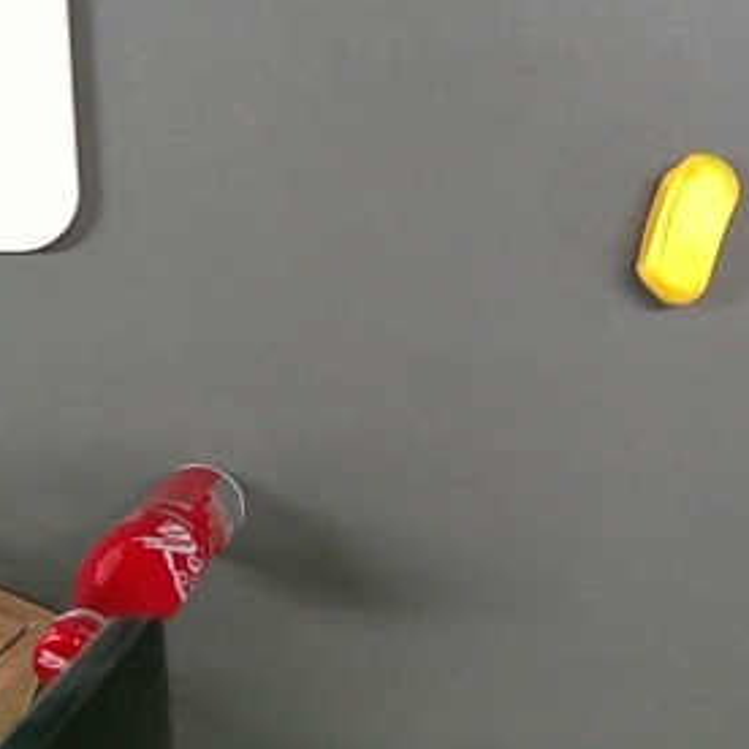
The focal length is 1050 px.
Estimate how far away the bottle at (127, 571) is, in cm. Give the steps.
Physical size ~ 5.2 cm
Opposite edges: (98, 542), (171, 614)
Size in pixels = sqrt((171 - 98)**2 + (614 - 542)**2) = 103 px
Distance from the camera = focal length * physical size / size in pixels = 1050 * 5.2 / 103 = 53.0 cm
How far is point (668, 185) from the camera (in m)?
0.571
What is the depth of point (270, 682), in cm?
64.8
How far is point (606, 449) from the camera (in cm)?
62.6
